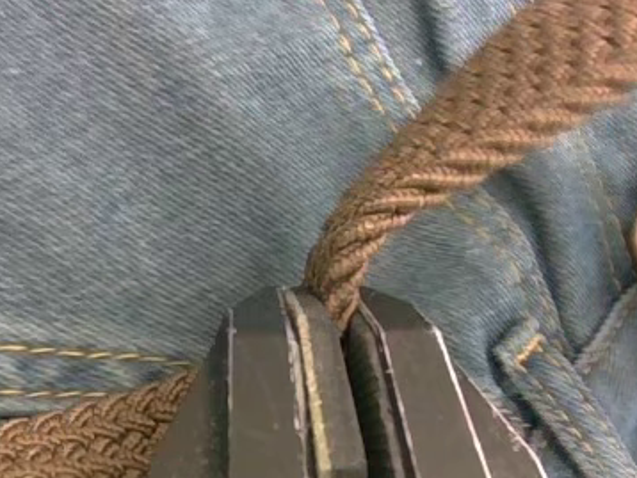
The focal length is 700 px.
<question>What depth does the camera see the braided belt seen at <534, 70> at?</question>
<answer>The camera is 0.084 m from the braided belt seen at <534, 70>.</answer>
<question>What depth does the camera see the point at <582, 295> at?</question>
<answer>The camera is 0.151 m from the point at <582, 295>.</answer>
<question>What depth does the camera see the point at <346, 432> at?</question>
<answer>The camera is 0.063 m from the point at <346, 432>.</answer>
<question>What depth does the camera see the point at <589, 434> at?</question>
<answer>The camera is 0.142 m from the point at <589, 434>.</answer>
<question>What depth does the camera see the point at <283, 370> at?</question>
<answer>The camera is 0.067 m from the point at <283, 370>.</answer>
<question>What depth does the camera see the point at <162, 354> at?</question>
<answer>The camera is 0.106 m from the point at <162, 354>.</answer>
